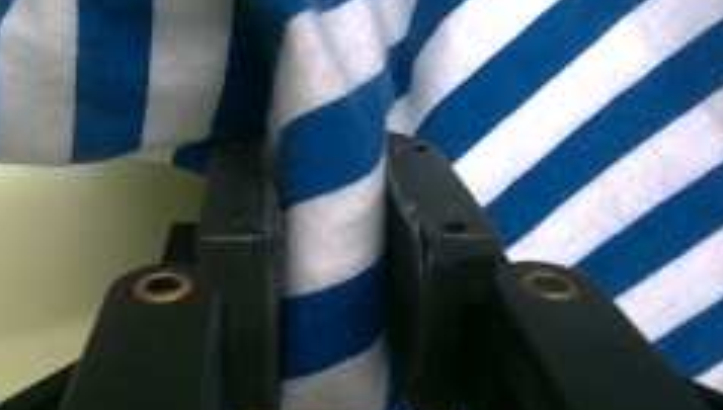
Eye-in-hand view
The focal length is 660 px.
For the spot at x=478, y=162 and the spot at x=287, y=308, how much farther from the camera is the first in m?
The depth gap between the spot at x=287, y=308 and the farther spot at x=478, y=162 is 0.045 meters.

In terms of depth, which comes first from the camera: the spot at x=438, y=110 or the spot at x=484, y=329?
Out of the spot at x=438, y=110 and the spot at x=484, y=329, closest to the camera is the spot at x=484, y=329.

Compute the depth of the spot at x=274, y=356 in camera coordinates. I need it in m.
The distance between the camera and the spot at x=274, y=356 comes out to 0.084 meters.

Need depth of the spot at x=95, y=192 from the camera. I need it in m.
The image puts the spot at x=95, y=192 at a depth of 0.137 meters.

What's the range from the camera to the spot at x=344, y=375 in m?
The range from the camera to the spot at x=344, y=375 is 0.090 meters.

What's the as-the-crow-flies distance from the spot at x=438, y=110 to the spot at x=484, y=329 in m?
A string stretched from the spot at x=438, y=110 to the spot at x=484, y=329 would measure 0.061 meters.

